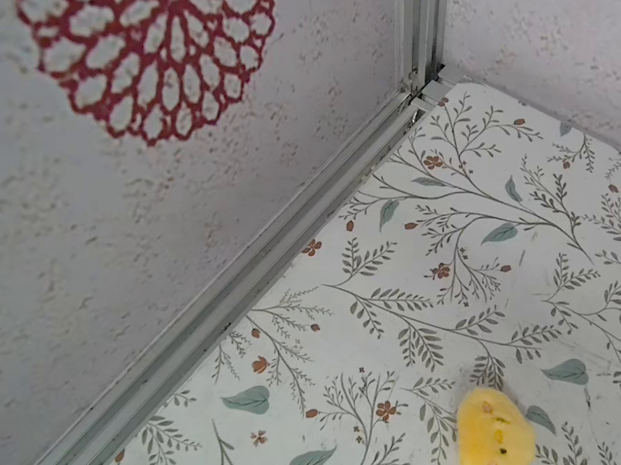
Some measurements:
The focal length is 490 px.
Q1. At what distance from the camera does the surface at 473,17 appear in mm?
A1. 489 millimeters

Q2. What's the range from the camera to the surface at 546,331 in mm?
A2. 324 millimeters

Q3. Order the surface at 40,308 and the surface at 530,79 by distance to the camera: which is closest?
A3. The surface at 40,308

Q4. How far is the surface at 546,331 away from the surface at 473,17 in mm?
A4. 311 millimeters

Q5. From where this photo was taken, how far away is the surface at 196,290 in mm?
A5. 449 millimeters

Q6. Please tell me whether the surface at 583,263 or the surface at 270,161 is farther from the camera.
A6. The surface at 270,161

Q7. Please compute the straight-line distance between the surface at 583,263 and the surface at 530,79. In mm, please.
A7. 206 millimeters

